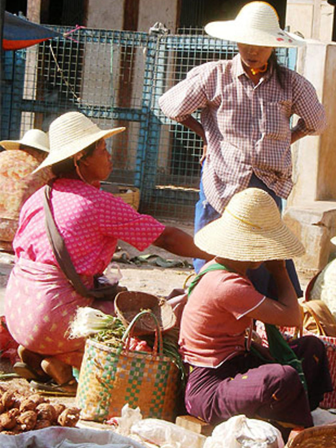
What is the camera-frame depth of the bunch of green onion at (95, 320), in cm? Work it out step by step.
Edges: (69, 325), (122, 325)
Real span across the view ≈ 24.3 cm
Span in pixels = 122 - 69 = 53 px
Focal length ≈ 860 px
Distance = focal length * real span / span in pixels = 860 * 24.3 / 53 = 394.3 cm
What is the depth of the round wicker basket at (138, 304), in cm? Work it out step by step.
Edges: (115, 312), (174, 313)
Real span across the view ≈ 28.1 cm
Span in pixels = sqrt((174 - 115)^2 + (313 - 312)^2) = 59 px
Distance = focal length * real span / span in pixels = 860 * 28.1 / 59 = 409.6 cm
